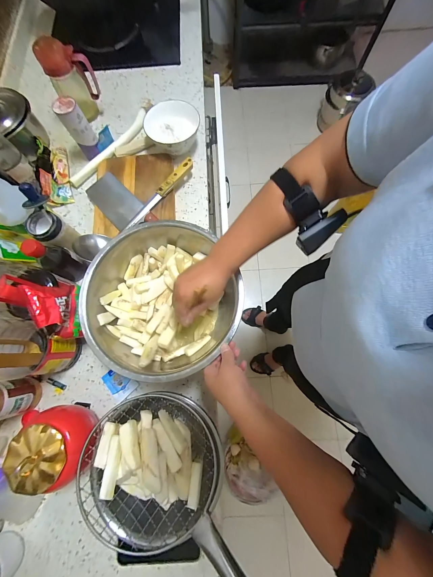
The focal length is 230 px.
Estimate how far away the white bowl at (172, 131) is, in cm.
59.3
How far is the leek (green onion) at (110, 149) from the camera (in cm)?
62.1
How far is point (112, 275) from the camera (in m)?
0.402
